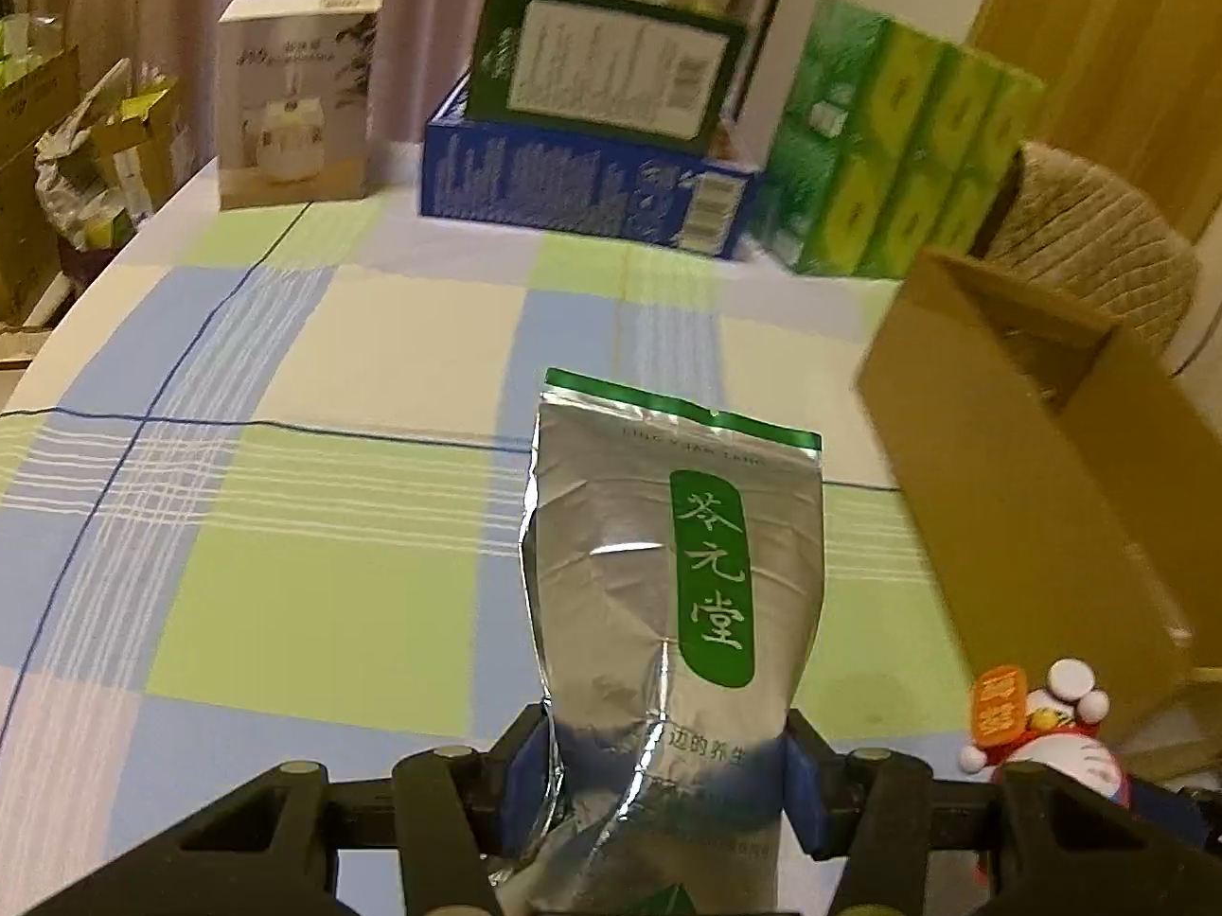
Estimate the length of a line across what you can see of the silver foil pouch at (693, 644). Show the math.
Actual span ≈ 5.9 cm
Edges: (534, 639), (810, 648)
Apparent span = √((810 - 534)² + (648 - 639)²) = 276 px
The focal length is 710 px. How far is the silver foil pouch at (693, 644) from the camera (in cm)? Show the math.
Distance = focal length · actual span / apparent span = 710 · 5.9 / 276 = 15.2 cm
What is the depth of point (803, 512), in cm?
17.9
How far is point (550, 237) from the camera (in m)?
0.55
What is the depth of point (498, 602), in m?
0.32
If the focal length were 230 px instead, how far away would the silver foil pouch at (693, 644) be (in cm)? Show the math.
Distance = focal length · actual span / apparent span = 230 · 5.9 / 276 = 4.9 cm
